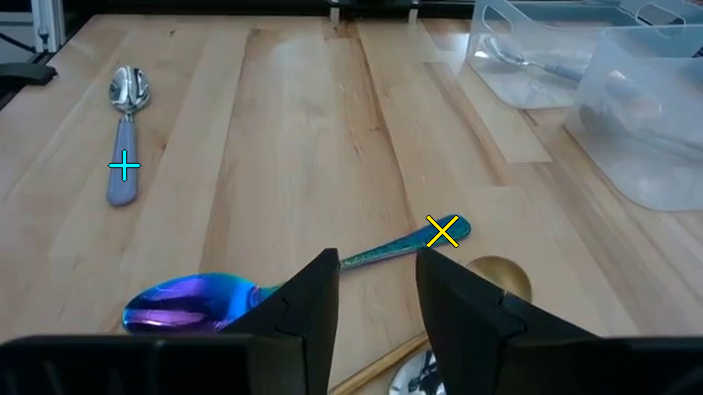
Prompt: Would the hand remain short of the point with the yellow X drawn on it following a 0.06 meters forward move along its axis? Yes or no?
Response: Yes

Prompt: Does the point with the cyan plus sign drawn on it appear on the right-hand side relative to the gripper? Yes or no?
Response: No

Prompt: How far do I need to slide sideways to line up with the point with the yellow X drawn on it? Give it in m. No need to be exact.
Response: 0.05 meters to the right

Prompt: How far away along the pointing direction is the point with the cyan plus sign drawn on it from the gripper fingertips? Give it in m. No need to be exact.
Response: 0.16 meters

